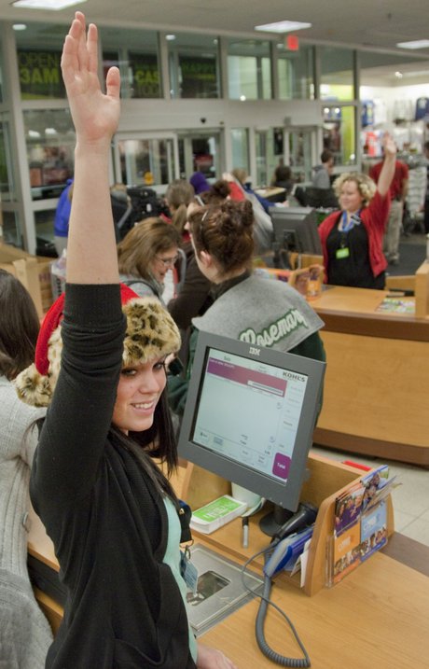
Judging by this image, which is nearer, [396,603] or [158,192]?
[396,603]

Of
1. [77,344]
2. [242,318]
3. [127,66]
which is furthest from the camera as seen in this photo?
[127,66]

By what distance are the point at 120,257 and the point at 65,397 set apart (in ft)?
8.02

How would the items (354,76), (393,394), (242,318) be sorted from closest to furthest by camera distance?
(242,318) < (393,394) < (354,76)

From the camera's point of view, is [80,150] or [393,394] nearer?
[80,150]

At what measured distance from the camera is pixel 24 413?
1.66 m

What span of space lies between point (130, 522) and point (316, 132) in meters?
12.7

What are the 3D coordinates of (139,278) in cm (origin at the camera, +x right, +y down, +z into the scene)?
(-36, -27, 325)

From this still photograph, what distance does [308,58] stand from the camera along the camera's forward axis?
12.7m

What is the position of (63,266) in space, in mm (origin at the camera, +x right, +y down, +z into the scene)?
(-1386, -627, 6164)

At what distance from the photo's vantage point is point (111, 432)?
1190 mm

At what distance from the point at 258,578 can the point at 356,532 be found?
27 cm

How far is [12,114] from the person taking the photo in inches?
330

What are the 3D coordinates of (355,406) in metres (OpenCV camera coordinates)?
(0.89, 0.45, 4.20)

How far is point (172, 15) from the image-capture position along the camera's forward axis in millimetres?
8703

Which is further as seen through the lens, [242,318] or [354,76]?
[354,76]

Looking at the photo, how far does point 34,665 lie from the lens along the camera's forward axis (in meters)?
1.61

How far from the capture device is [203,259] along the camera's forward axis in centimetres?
251

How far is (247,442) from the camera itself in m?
1.72

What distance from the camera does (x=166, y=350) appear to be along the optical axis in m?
1.27

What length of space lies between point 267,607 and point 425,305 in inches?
109

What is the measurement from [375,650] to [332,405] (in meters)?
2.89

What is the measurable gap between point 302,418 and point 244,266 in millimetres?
995
